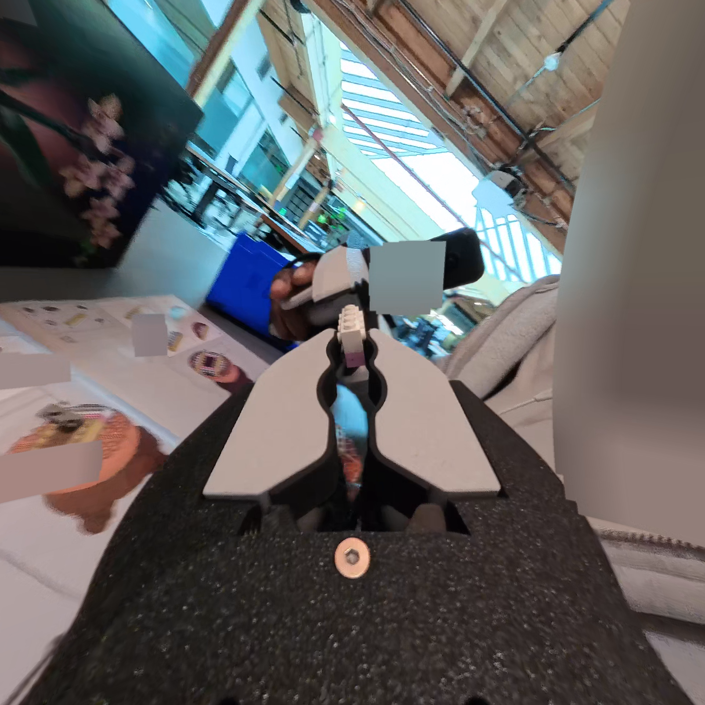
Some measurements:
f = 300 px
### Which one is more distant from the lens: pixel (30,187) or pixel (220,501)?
pixel (30,187)

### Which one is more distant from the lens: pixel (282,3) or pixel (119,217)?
pixel (282,3)

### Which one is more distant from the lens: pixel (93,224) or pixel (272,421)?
pixel (93,224)

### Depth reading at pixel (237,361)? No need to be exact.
about 14 inches

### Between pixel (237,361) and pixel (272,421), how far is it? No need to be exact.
about 11 inches

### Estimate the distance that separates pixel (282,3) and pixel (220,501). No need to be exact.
about 251 inches

